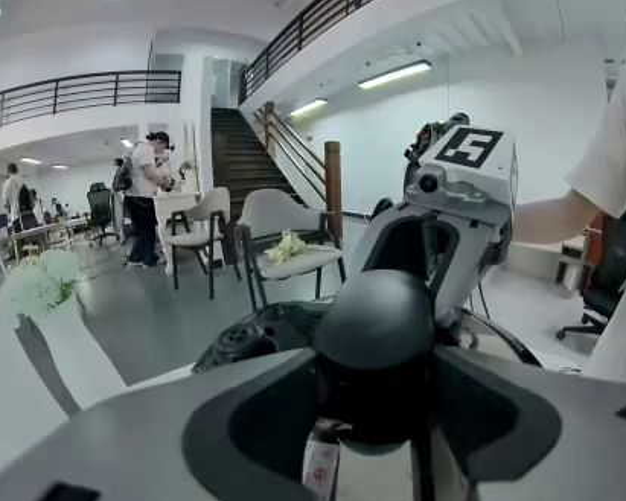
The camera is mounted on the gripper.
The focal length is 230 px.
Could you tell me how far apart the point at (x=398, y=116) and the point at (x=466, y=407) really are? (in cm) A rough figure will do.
Somewhere around 390 centimeters.
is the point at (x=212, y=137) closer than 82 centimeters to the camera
No
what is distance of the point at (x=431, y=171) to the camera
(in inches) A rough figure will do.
Approximately 7 inches.
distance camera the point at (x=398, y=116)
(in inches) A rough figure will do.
The depth is 121 inches.
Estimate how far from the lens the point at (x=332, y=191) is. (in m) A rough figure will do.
Close to 2.85 meters.
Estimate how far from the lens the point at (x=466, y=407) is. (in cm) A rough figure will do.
I'd estimate 6 centimeters.
